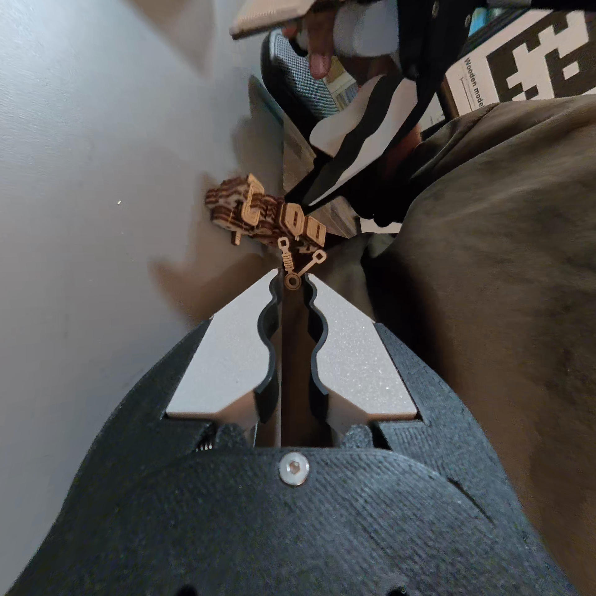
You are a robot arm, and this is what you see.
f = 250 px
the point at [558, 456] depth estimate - 0.13 meters
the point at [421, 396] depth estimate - 0.07 meters
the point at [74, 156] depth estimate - 0.10 meters
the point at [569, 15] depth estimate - 0.43 meters
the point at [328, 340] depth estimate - 0.09 meters
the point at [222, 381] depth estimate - 0.07 meters
